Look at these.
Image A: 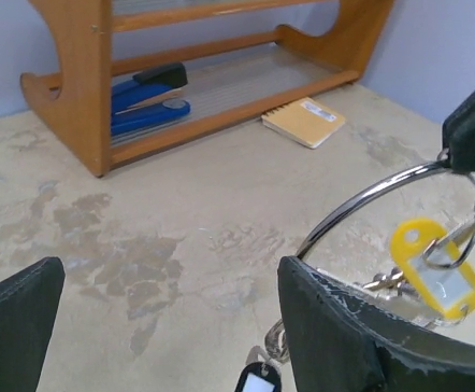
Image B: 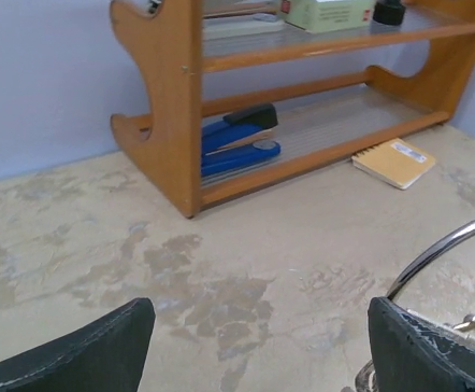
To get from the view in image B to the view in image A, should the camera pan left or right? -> right
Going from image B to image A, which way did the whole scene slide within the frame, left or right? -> left
